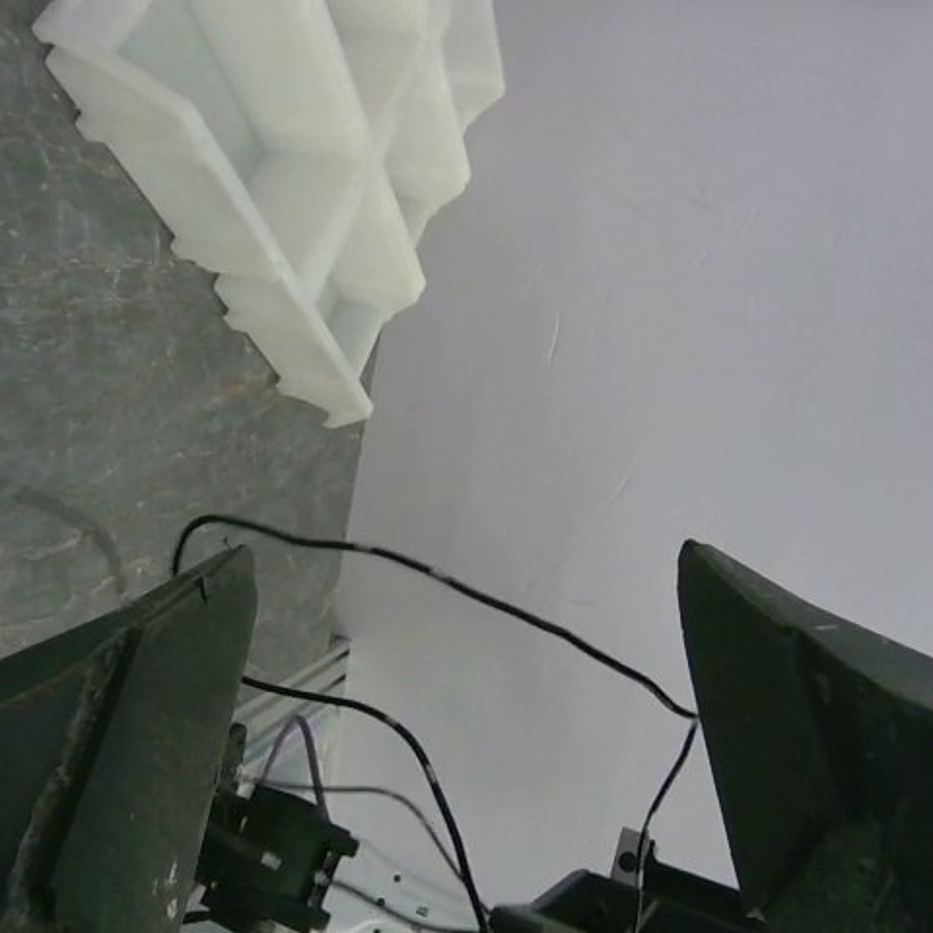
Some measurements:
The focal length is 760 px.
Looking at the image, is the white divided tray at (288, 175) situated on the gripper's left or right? I'd say left.
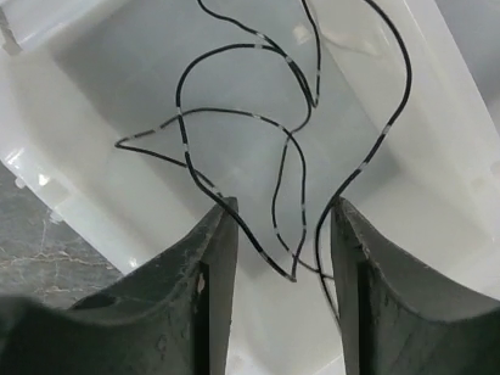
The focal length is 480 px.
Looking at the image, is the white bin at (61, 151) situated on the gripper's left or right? I'd say left.
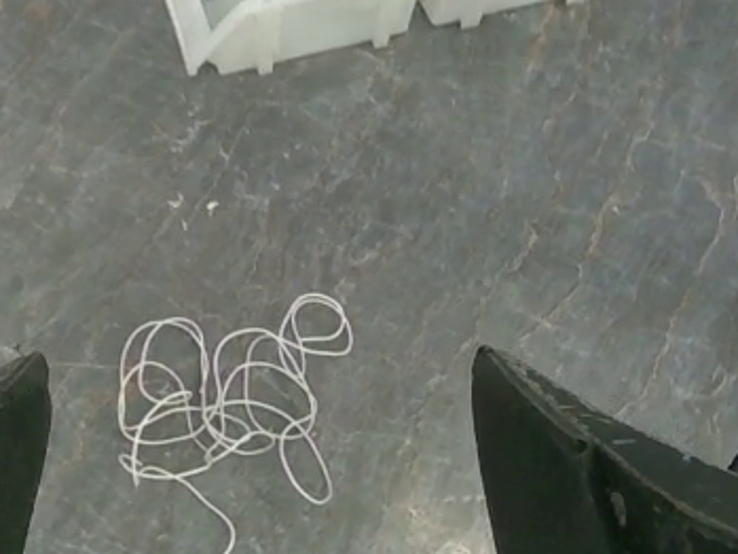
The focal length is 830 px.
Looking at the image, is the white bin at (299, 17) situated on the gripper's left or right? I'd say right.
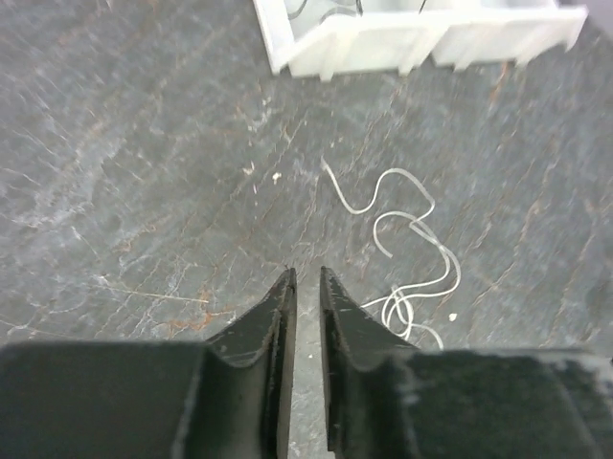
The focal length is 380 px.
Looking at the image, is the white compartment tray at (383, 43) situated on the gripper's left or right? I'd say right.
